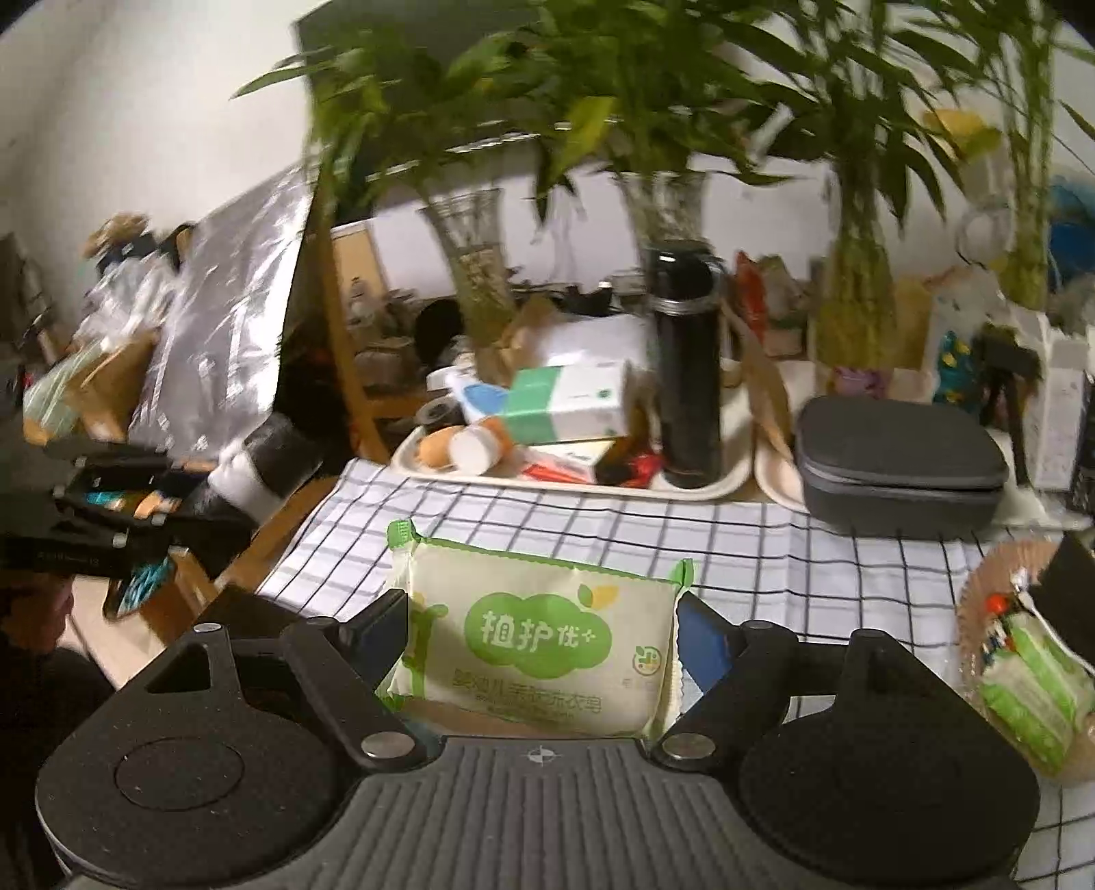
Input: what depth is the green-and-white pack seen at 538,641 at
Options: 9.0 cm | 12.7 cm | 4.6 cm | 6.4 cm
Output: 12.7 cm
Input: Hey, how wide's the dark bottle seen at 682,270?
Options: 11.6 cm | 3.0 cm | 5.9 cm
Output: 5.9 cm
